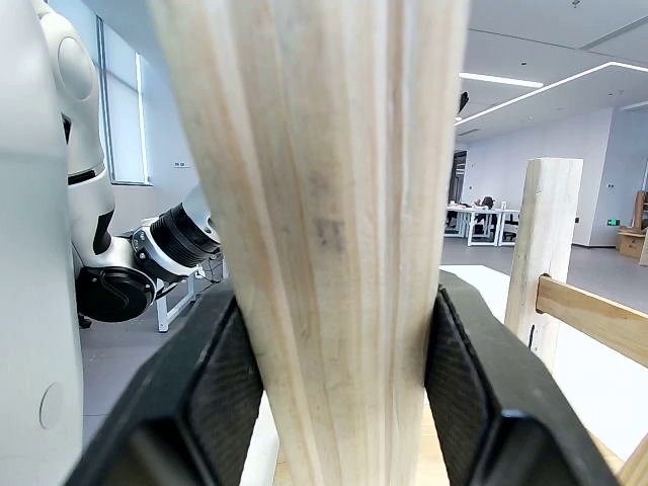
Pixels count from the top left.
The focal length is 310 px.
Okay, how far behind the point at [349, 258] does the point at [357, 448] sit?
approx. 0.024 m
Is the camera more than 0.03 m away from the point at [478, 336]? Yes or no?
yes
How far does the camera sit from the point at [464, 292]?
approx. 0.073 m
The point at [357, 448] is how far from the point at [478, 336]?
approx. 0.052 m
